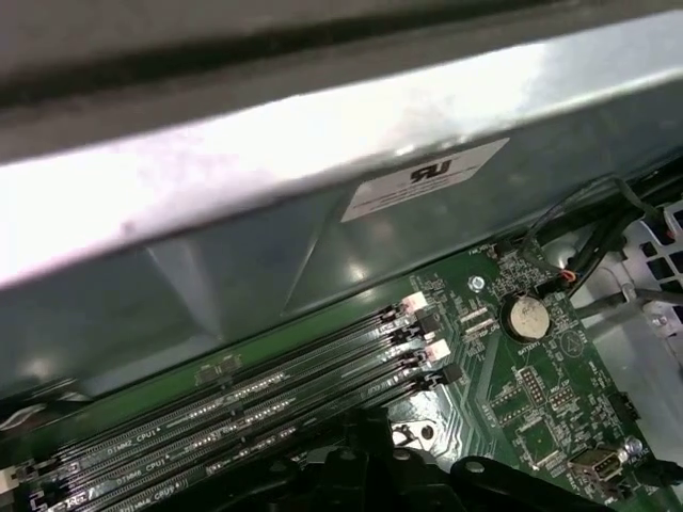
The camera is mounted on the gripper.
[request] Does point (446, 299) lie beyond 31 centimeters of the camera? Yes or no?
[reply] no
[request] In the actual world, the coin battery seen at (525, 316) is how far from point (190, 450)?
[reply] 15.1 centimeters
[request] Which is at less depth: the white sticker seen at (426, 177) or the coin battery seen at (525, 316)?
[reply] the white sticker
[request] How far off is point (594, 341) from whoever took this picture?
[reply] 22.2 centimeters
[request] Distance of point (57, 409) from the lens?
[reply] 14.5 centimeters
